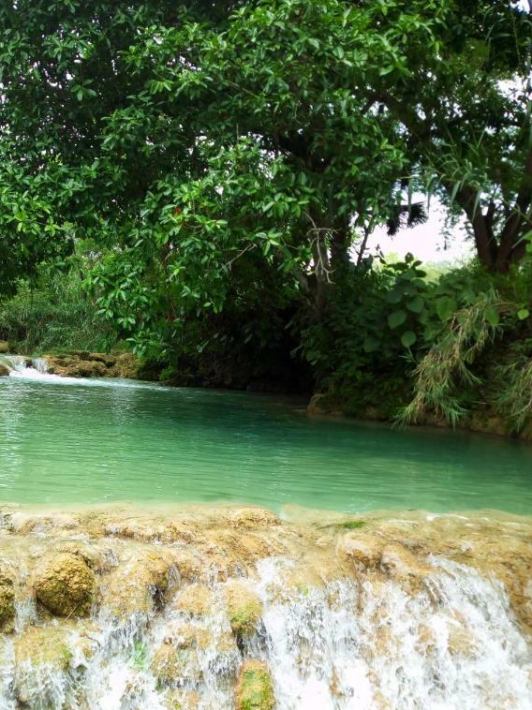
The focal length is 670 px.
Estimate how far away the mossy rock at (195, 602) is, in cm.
373.6
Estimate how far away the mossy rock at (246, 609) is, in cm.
369.7
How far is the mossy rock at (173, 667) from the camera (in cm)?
345.3
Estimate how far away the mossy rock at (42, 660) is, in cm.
323.2
